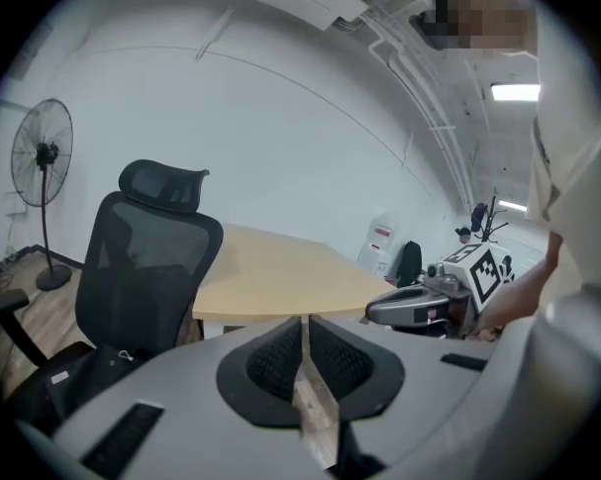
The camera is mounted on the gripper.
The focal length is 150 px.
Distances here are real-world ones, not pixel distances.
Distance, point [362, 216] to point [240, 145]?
58.2 inches
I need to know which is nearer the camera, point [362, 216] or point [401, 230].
point [362, 216]
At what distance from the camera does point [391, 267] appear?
87.1 inches
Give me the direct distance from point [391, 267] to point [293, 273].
87.2 inches
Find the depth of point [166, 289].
12.0 inches
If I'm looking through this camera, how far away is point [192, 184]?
14.4 inches
